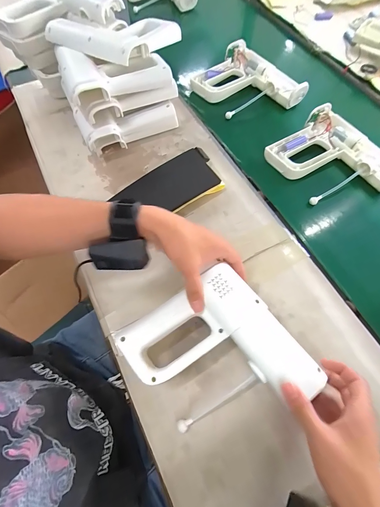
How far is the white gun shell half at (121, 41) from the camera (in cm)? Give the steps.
Edge pixels: (46, 38), (181, 38)
Actual span ≈ 26.7 cm
Apparent span = 181 - 46 = 135 px
Focal length ≈ 260 px
Distance from the camera = focal length * actual span / apparent span = 260 * 26.7 / 135 = 51.4 cm
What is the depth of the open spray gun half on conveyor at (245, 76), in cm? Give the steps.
Edge pixels: (226, 49), (302, 99)
Actual span ≈ 20.8 cm
Apparent span = sqrt((302 - 226)^2 + (99 - 49)^2) = 91 px
Distance from the camera = focal length * actual span / apparent span = 260 * 20.8 / 91 = 59.4 cm
